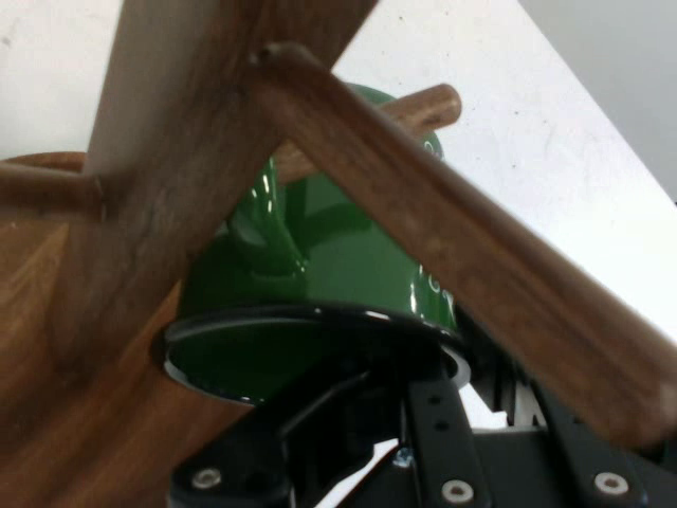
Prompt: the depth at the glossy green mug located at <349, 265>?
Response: Approximately 15 cm.

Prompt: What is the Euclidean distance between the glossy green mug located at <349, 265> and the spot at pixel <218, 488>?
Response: Approximately 6 cm.

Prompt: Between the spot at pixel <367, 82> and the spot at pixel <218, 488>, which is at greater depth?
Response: The spot at pixel <367, 82>.

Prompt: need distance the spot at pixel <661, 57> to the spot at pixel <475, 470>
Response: Approximately 68 cm.

